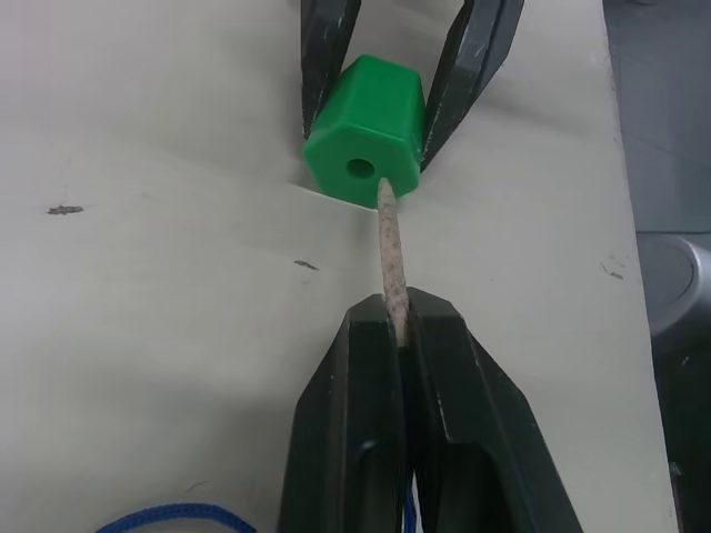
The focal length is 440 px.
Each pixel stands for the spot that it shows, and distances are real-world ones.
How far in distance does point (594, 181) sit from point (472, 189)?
0.180 ft

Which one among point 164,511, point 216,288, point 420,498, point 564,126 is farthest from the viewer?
point 564,126

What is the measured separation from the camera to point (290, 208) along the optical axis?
0.416ft

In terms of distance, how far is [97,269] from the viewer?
10.7 centimetres

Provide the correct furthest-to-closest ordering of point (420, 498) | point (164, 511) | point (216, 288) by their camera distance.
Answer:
point (216, 288), point (164, 511), point (420, 498)

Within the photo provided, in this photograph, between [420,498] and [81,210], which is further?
[81,210]

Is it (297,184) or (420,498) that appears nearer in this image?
(420,498)

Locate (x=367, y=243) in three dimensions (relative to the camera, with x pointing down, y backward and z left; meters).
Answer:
(-0.006, -0.126, -0.003)

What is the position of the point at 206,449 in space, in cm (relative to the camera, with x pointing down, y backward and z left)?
(3.9, -9.3, 3.2)

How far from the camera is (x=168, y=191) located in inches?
4.79

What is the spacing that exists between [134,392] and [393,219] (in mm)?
73

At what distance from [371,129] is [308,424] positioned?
0.072 metres

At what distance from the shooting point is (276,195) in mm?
128

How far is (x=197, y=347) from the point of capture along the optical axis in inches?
4.06

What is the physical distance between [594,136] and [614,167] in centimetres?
1.5

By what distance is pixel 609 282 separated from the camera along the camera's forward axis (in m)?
0.142

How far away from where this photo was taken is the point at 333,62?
0.120 metres

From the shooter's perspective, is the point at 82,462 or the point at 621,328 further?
the point at 621,328

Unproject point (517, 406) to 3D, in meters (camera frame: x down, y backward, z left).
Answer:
(0.021, -0.064, -0.024)

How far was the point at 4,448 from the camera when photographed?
86 millimetres

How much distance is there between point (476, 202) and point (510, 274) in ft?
0.087

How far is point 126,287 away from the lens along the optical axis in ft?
0.350

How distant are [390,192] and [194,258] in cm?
5.4
